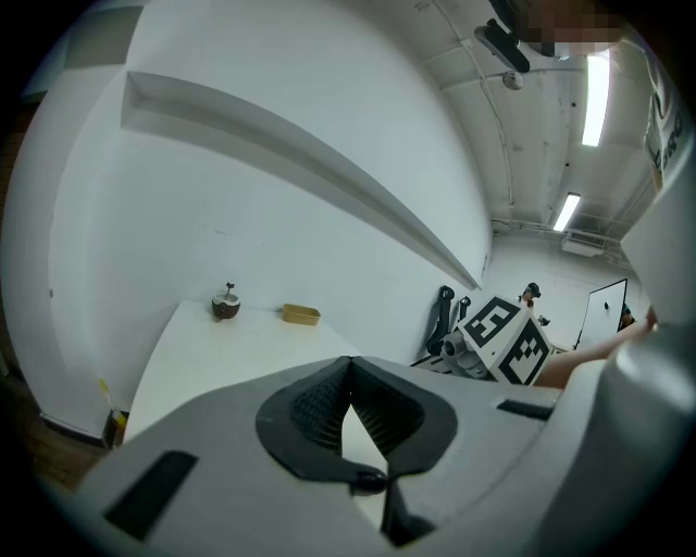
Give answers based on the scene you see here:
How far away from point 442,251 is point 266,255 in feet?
5.676

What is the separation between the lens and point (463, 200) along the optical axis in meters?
1.688

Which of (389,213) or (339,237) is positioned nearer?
(339,237)

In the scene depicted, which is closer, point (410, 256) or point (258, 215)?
point (258, 215)

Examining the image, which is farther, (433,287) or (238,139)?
(433,287)

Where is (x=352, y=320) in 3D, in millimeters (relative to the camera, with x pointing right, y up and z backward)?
(17, -297, -1086)

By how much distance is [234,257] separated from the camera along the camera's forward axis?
0.591 m

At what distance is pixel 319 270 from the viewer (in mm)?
846

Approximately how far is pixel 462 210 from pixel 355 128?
1.703 meters

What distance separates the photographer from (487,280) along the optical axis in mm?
3678

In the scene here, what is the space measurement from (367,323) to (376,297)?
0.210m

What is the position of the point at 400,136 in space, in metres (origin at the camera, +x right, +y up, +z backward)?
(0.320, 0.894, -0.834)

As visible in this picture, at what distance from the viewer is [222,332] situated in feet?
1.378

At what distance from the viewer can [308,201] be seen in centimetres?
73.7

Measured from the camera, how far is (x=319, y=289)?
2.852 feet

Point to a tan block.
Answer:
(301, 313)

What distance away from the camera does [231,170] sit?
0.505 metres

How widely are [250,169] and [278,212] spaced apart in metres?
0.225
